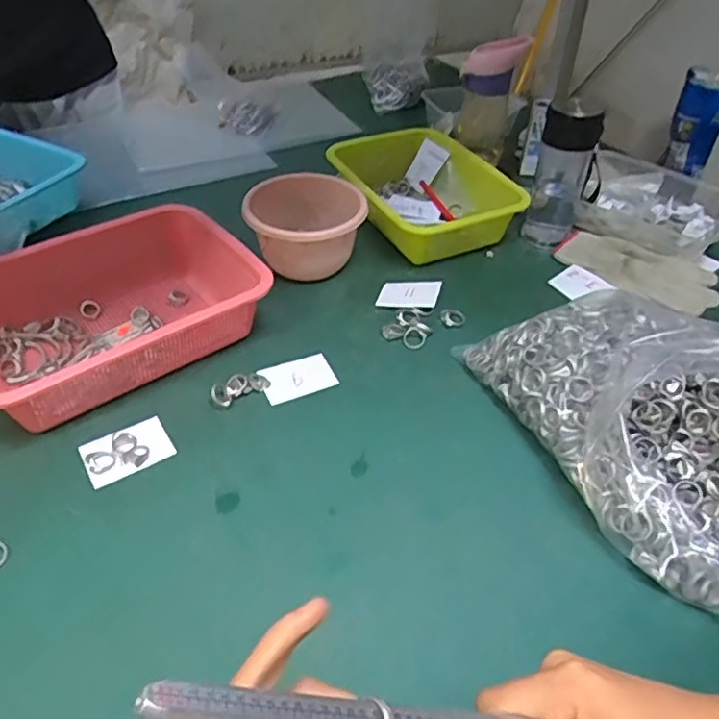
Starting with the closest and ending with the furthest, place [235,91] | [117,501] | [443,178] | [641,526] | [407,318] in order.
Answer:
[641,526] < [117,501] < [407,318] < [443,178] < [235,91]

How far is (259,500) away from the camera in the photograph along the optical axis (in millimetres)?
533

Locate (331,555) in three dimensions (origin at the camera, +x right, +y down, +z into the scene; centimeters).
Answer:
(-2.3, 16.1, 50.1)

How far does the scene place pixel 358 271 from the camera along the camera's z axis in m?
0.822

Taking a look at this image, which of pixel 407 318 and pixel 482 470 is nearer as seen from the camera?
pixel 482 470

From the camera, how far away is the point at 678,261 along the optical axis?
2.673ft

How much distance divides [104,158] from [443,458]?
80.5 cm

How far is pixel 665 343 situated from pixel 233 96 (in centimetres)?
94.3

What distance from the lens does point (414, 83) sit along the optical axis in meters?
1.261

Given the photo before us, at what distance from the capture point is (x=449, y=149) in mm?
945

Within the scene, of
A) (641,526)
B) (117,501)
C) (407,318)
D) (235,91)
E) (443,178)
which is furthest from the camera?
(235,91)

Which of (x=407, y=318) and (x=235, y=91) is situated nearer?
(x=407, y=318)

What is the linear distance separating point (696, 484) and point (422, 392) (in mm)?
264

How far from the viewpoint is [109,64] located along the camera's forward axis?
3.839ft

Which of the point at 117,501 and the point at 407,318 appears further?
the point at 407,318

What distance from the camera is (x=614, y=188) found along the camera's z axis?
909 mm

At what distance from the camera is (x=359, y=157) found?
94.6cm

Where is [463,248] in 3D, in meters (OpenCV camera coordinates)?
(0.139, -0.148, 0.807)

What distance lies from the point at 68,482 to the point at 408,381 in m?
0.342

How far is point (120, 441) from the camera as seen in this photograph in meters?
0.570

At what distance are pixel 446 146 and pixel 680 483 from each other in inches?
24.64

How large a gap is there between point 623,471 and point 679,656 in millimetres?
138

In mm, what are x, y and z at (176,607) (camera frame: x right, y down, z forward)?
(-145, 196, 480)
